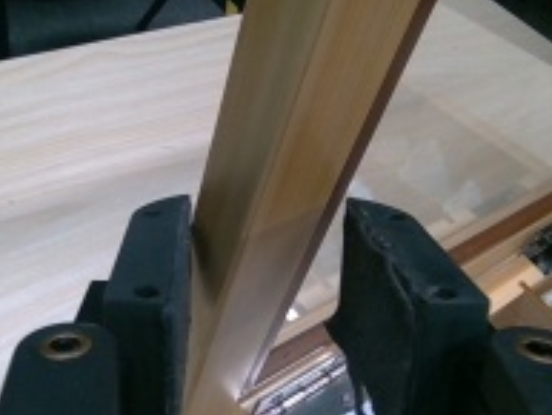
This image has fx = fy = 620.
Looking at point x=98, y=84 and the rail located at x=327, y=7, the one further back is point x=98, y=84.
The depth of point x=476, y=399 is eight centimetres.
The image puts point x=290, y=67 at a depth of eight centimetres.
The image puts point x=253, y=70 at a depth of eight centimetres.
